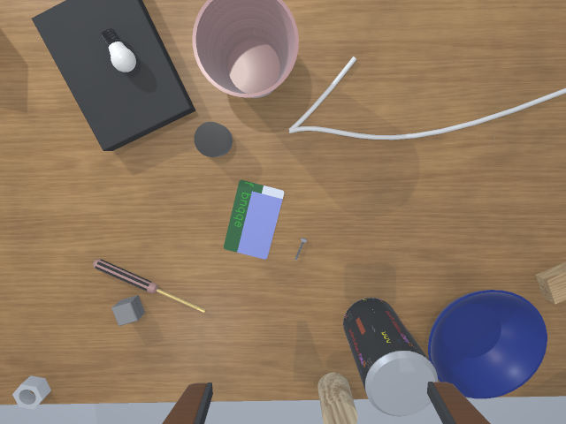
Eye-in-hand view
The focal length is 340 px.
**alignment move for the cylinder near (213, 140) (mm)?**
left: 92; up: 87

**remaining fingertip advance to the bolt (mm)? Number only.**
268

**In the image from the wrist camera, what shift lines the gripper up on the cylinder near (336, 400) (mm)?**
right: 43; down: 203

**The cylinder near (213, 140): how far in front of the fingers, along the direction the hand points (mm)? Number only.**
253

